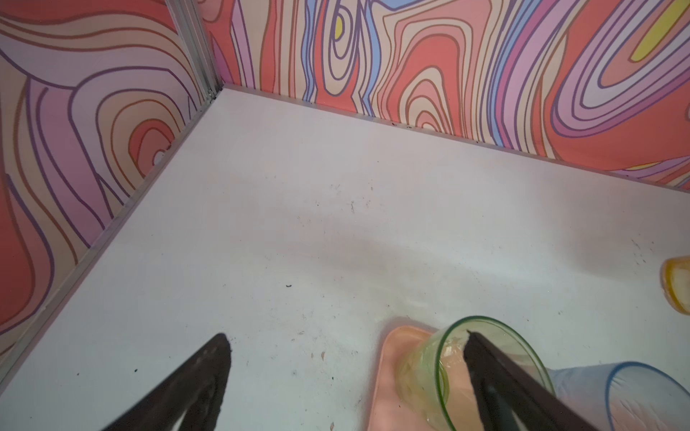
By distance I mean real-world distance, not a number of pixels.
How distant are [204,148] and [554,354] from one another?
1.947 ft

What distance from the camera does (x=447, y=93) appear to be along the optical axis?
0.477 m

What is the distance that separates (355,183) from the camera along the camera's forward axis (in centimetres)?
41.6

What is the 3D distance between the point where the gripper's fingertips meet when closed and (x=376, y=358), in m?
0.226

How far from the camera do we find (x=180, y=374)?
7.4cm

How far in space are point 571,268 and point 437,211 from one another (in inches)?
8.68

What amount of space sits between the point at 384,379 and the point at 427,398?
0.116m

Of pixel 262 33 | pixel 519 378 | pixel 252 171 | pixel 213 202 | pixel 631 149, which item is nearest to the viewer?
pixel 519 378

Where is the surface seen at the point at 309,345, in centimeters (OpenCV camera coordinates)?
(-4.4, 14.9, 28.6)

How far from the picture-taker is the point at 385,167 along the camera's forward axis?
1.451 ft

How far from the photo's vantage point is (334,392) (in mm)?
266

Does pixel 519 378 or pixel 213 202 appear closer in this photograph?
pixel 519 378

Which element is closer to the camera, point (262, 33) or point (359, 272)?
point (359, 272)

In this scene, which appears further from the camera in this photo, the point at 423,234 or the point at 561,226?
the point at 561,226

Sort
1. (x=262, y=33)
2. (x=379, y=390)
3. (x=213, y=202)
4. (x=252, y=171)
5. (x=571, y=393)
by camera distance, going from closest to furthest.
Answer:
(x=571, y=393)
(x=379, y=390)
(x=213, y=202)
(x=252, y=171)
(x=262, y=33)

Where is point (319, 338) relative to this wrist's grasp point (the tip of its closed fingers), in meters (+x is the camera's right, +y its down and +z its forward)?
(-0.032, 0.092, 0.197)

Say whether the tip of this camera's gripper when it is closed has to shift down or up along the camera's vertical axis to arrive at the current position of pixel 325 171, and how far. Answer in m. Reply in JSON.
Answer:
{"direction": "up", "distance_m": 0.116}

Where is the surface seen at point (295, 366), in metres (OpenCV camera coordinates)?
(-0.059, 0.165, 0.274)

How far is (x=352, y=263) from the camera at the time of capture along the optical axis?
1.128 feet

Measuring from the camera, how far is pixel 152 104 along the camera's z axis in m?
0.412

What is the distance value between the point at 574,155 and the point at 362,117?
0.473 metres

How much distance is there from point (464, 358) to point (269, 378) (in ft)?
0.809

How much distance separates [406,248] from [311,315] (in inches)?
6.45

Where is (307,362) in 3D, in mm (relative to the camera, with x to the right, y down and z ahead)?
(-45, 162, 277)

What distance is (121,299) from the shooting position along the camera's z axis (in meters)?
0.288

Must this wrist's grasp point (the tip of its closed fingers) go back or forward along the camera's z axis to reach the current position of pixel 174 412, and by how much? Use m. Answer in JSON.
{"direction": "back", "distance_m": 0.024}

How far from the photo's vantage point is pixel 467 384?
11.08 inches
